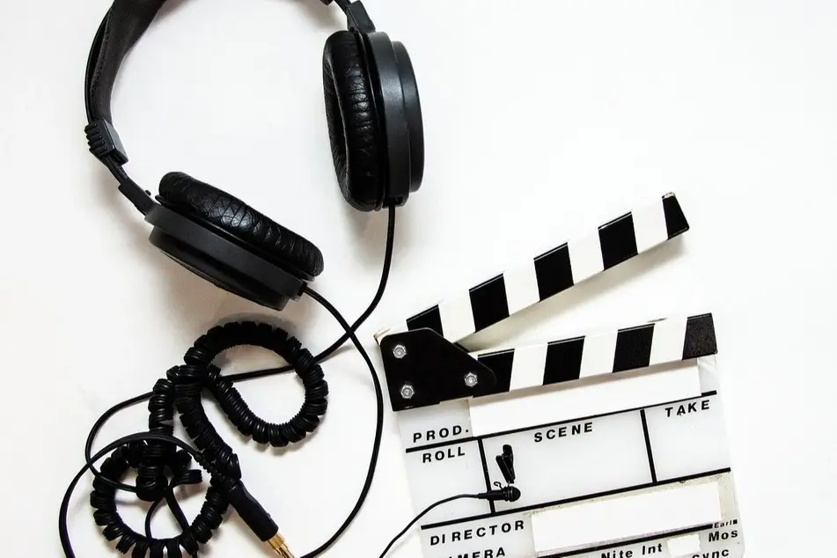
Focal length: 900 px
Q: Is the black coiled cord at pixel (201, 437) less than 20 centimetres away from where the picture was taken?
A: Nope
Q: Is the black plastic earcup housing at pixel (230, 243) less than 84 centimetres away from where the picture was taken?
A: Yep
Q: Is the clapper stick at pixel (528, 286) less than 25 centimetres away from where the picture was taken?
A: Nope
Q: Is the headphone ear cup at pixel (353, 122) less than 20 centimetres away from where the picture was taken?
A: Nope
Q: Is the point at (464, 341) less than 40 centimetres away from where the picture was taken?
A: Nope
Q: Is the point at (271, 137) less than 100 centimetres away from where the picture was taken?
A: Yep
